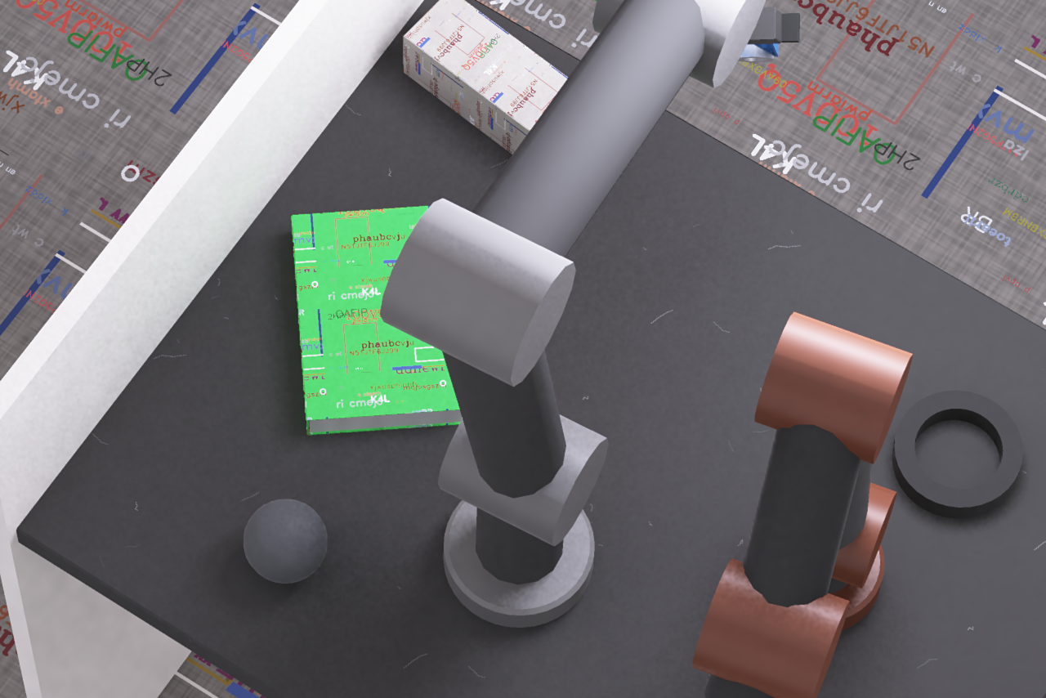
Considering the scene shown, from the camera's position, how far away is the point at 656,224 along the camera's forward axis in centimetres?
394.4

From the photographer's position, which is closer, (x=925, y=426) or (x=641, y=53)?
(x=641, y=53)

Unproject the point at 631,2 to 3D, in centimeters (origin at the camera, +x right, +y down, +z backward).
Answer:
(8.3, -26.6, -341.5)

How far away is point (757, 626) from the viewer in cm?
322.7

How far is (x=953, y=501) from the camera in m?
3.81

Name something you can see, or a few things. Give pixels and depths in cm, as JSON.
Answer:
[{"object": "book", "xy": [351, 333], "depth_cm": 385.6}]

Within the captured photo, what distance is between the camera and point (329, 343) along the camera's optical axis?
151.64 inches

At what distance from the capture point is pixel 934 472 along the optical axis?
384.6 cm

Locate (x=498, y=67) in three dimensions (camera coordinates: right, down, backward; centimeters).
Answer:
(-2.2, -24.8, -393.3)

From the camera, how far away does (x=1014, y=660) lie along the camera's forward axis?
377.1 centimetres

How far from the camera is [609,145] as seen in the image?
128.98 inches

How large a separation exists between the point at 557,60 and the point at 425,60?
0.13 meters

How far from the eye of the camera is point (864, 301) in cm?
391.6

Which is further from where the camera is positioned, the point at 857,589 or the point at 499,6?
the point at 499,6

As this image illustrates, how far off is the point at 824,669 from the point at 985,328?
2.383 ft

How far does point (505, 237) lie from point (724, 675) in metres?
0.37

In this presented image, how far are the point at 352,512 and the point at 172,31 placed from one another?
1144 mm
